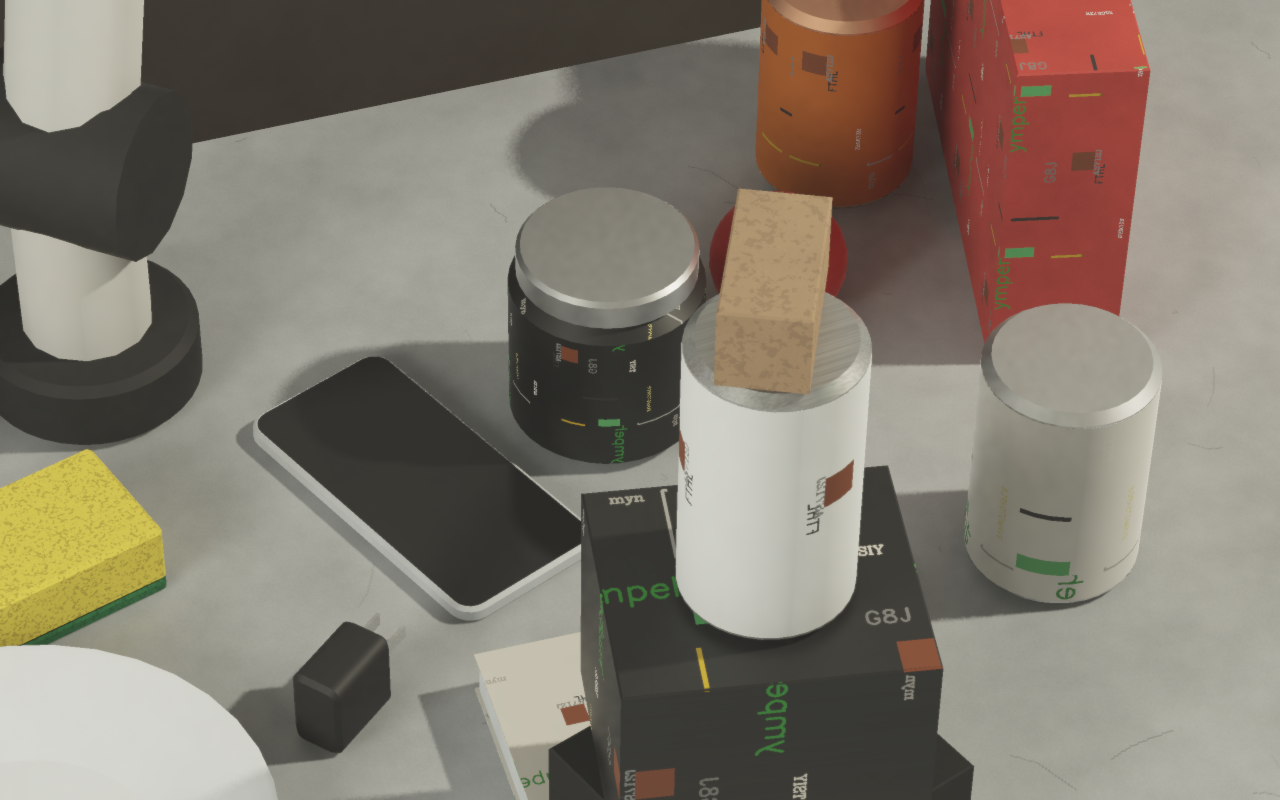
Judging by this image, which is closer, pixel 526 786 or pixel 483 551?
pixel 526 786

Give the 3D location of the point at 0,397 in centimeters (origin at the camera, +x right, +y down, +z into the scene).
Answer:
(-27.8, -0.1, 175.4)

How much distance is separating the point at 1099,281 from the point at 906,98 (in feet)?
0.46

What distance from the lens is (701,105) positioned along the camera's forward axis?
1.93 m

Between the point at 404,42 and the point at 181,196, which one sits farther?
the point at 404,42

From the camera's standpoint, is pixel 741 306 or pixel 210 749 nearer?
pixel 741 306

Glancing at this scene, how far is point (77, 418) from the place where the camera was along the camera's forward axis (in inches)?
68.51

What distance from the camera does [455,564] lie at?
169.5cm

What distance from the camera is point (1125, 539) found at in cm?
167.9

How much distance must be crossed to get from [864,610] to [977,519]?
22.6 cm

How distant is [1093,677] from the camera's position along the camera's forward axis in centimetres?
166.4

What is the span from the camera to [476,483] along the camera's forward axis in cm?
173.1

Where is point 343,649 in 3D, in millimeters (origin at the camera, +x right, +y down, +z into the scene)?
(-119, 100, 1618)

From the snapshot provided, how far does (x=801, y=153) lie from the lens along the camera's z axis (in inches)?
73.07

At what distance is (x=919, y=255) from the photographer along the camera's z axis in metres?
1.85

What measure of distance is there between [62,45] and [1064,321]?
42.6cm

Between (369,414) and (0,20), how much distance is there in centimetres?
54.7
